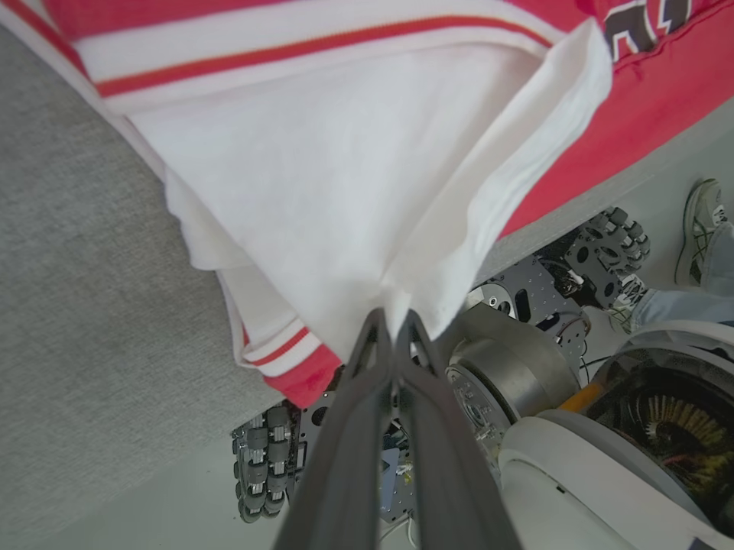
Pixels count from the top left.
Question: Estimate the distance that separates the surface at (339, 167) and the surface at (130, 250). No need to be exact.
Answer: 3 in

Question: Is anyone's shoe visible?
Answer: Yes, at the right side.

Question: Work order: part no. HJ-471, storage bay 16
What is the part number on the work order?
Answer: The part number is HJ-471.

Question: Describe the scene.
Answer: A gripper is pinching the white part of a red and white garment that lies on a grey fabric surface. Below the surface's edge are metal robot parts and wheels with rollers. A person's shoes and light blue trouser legs show at the right.

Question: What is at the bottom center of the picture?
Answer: It is a pair of dark gripper fingers.

